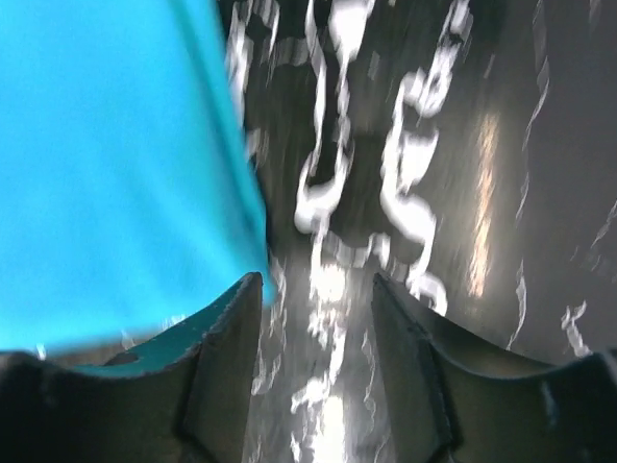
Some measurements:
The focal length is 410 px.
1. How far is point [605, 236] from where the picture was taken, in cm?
The camera is 19.2 cm from point [605, 236].
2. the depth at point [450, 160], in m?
The depth is 0.181 m.
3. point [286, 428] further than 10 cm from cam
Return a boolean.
true
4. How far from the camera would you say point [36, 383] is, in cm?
It's about 3.8 cm away.
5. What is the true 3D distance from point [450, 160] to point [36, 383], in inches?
That's roughly 6.9 in.
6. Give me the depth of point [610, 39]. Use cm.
Roughly 16.7 cm.
